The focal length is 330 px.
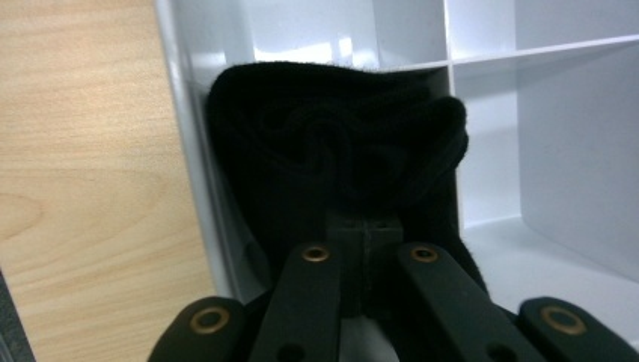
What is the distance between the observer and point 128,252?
0.447ft

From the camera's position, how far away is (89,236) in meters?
0.133

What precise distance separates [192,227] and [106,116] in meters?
0.054

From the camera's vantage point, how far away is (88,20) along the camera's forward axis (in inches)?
4.69

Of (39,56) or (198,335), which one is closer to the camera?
(198,335)

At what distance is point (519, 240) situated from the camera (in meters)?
0.142

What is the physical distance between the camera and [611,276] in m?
0.111

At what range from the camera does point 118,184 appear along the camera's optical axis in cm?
13.1

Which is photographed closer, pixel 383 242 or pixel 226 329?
pixel 226 329

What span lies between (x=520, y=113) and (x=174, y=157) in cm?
14.9

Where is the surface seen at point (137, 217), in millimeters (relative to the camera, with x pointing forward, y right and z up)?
(134, -75, -15)

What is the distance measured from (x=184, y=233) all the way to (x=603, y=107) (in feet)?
0.526

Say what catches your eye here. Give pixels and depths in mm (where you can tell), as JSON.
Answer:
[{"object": "table", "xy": [83, 151], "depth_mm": 127}, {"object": "black cloth", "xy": [339, 159]}]

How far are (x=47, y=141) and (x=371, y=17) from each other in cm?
13.5

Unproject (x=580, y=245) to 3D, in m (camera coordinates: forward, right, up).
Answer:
(0.124, 0.100, -0.024)

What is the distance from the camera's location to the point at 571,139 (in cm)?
12.0

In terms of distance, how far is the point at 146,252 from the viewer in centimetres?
13.7

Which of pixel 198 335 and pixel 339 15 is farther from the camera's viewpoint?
pixel 339 15
